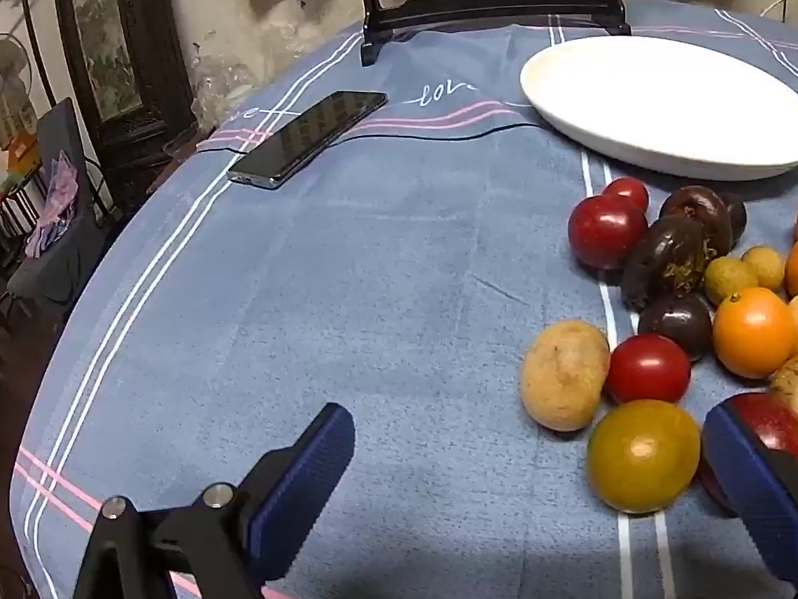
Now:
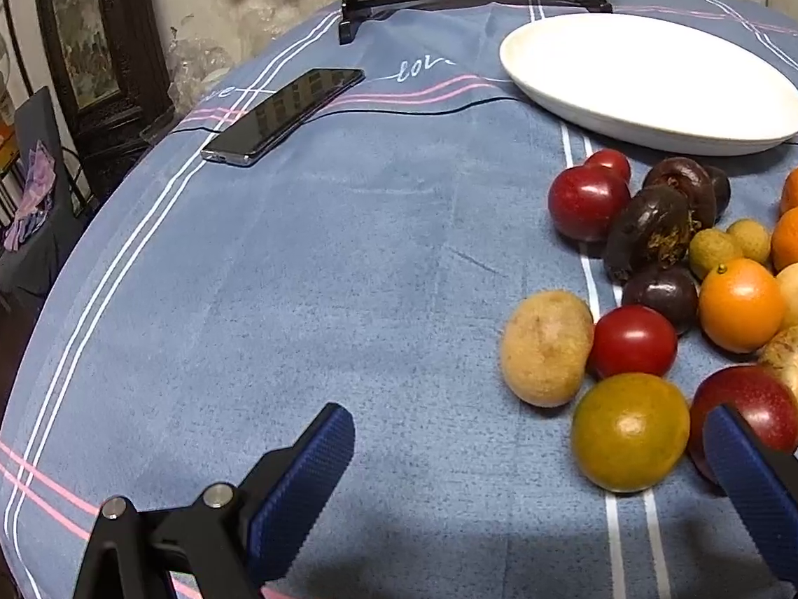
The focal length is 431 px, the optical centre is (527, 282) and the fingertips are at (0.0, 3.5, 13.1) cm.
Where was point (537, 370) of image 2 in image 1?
[555, 397]
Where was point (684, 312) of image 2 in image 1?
[698, 340]
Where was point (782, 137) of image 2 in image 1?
out of view
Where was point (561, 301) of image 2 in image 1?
[579, 331]
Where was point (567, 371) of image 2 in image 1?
[584, 398]
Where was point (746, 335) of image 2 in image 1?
[758, 361]
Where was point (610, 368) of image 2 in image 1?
[625, 395]
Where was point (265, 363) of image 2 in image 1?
[292, 384]
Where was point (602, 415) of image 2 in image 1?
[617, 440]
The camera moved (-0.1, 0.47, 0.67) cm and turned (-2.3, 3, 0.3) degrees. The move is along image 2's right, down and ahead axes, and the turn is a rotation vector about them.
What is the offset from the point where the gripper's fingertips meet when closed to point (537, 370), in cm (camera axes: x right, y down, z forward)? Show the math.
Match in image 1: (555, 397)
Lens distortion: small
With the camera's turn undone = (555, 397) rotated by (2.3, -3, -0.3) degrees = (533, 378)
Shift in y = 378 - 370 = 8 px, too small to triangulate
Depth ≈ 13.6 cm
Right of the camera = (x - centre x) · depth / focal length = (537 - 527) · 13.6 / 431 = 0.3 cm
Down from the camera = (y - centre y) · depth / focal length = (370 - 282) · 13.6 / 431 = 2.8 cm
Offset = (right, down, depth) - fingertips = (0.3, 2.8, 13.6) - (0.0, 3.5, 13.1) = (0.3, -0.7, 0.5) cm
Is that point where the fingertips would close? maybe
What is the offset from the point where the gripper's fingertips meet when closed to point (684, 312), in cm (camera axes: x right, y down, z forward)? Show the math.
Match in image 1: (698, 340)
Lens distortion: too large to triangulate
Depth ≈ 16.4 cm
Right of the camera ≈ 6.3 cm
Down from the camera ≈ 1.2 cm
Offset = (right, down, depth) - fingertips = (6.3, 1.2, 16.4) - (0.0, 3.5, 13.1) = (6.3, -2.3, 3.3) cm
Is that point where the fingertips would close? no
